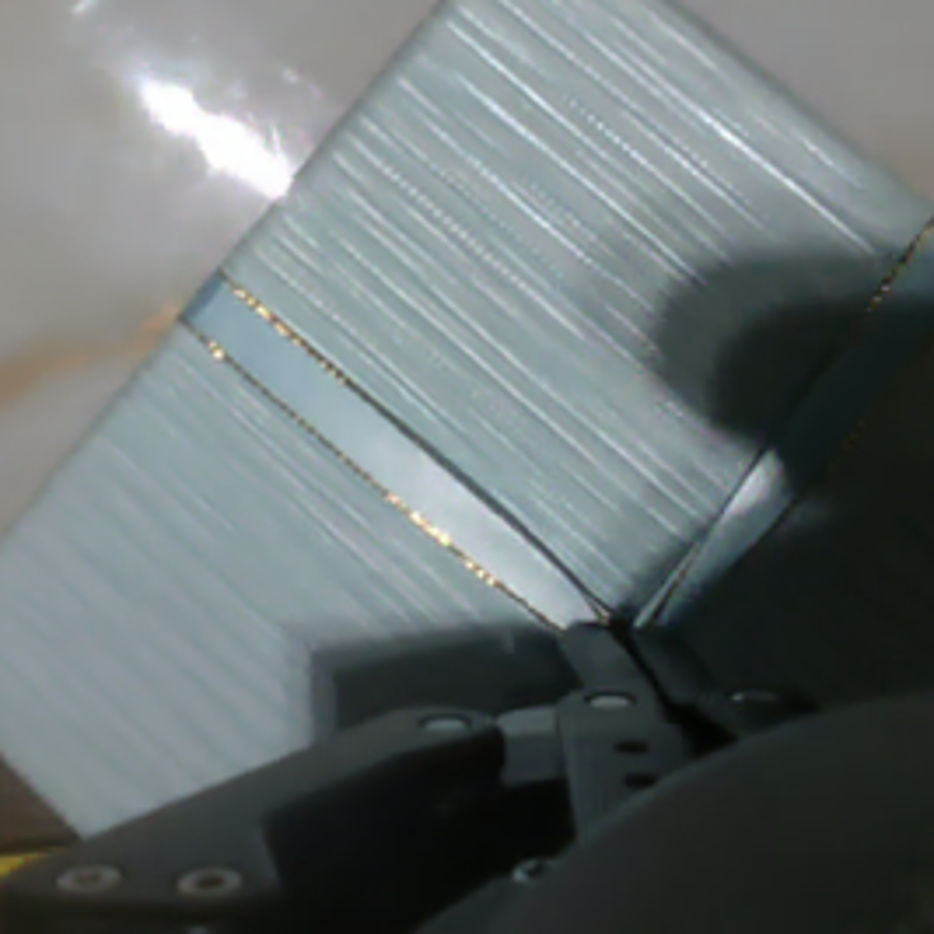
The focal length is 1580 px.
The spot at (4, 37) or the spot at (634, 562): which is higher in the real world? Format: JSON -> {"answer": "spot at (634, 562)"}
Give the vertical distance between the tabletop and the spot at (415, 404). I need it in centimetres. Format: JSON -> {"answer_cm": 16.7}
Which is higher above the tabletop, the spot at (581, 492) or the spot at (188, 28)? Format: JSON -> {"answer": "spot at (581, 492)"}
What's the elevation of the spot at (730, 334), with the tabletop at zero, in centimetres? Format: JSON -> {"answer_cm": 17.0}
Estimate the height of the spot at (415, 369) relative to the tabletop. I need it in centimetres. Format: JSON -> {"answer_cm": 16.7}
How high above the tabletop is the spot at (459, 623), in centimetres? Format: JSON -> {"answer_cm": 16.9}
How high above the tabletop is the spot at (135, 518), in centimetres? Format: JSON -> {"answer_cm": 16.5}
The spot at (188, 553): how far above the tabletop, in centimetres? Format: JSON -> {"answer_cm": 16.6}
